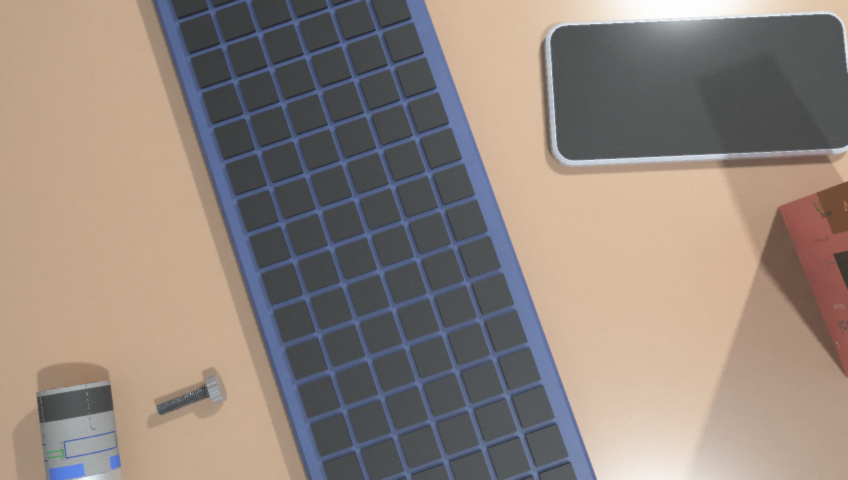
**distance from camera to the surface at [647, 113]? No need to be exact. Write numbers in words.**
Forty-four centimetres

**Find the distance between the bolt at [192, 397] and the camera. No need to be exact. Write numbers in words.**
Forty-two centimetres

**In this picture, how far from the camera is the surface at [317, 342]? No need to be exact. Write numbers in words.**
Forty-one centimetres

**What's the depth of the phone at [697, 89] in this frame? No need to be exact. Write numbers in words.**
Forty-four centimetres

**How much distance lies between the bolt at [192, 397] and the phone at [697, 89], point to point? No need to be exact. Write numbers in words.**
Twenty-nine centimetres

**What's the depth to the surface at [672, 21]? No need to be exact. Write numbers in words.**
Forty-four centimetres

